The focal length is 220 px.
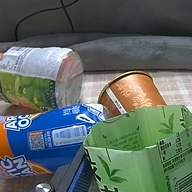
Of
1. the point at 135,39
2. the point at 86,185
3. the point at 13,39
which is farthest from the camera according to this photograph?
the point at 13,39

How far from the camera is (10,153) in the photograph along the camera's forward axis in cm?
17.7

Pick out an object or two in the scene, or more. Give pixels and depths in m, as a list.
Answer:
- orange paper cup (130,93): 0.215 m
- green-labelled cup (39,77): 0.234 m
- blue-orange cup (35,137): 0.181 m
- grey blanket roll (187,52): 0.337 m

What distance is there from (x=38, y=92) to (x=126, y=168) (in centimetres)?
17.3

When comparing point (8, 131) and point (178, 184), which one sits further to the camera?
point (8, 131)

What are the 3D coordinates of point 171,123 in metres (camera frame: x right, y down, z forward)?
(0.040, 0.015, 0.111)

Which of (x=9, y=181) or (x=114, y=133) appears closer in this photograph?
(x=114, y=133)

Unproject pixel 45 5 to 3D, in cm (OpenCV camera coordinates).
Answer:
(-9.0, -14.8, 33.5)

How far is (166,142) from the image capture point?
0.273ft

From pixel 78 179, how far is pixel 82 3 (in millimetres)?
305

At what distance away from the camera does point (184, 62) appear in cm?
34.3

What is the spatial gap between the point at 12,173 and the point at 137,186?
14.2 centimetres

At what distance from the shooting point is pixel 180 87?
31.7 cm

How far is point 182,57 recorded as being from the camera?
0.34 metres

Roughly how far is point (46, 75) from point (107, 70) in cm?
14.7

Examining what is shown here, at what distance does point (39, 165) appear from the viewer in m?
0.18

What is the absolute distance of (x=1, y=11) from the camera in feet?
1.12

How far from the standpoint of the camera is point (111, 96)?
0.734 feet
